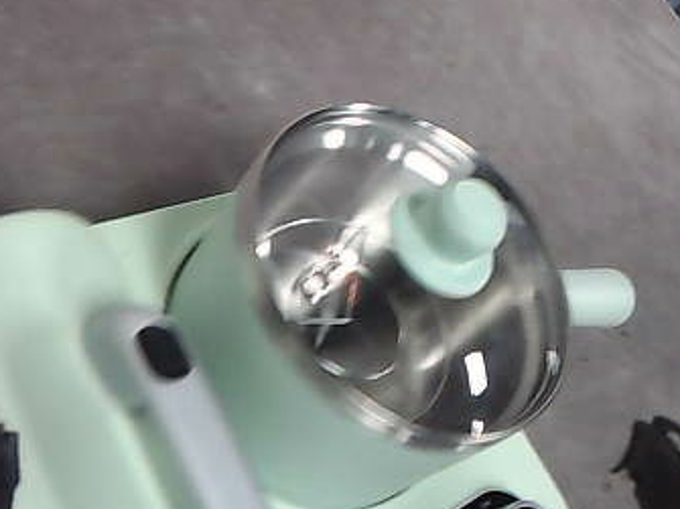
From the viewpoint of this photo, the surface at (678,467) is 10.7 cm away.
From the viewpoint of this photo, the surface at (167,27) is 59.1 cm away.
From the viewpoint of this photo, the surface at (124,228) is 43.0 cm away.
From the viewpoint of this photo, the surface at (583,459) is 58.0 cm away.
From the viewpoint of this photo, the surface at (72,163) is 50.1 cm away.
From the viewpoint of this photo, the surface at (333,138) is 41.1 cm away.
